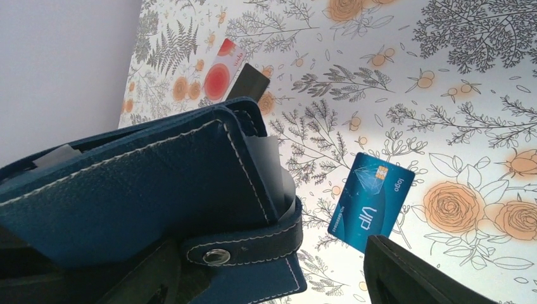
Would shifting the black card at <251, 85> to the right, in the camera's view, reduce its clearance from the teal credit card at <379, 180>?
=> yes
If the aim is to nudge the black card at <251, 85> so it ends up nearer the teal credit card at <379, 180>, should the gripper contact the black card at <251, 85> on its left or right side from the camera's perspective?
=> left
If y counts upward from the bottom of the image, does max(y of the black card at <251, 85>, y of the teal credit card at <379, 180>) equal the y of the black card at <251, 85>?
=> yes
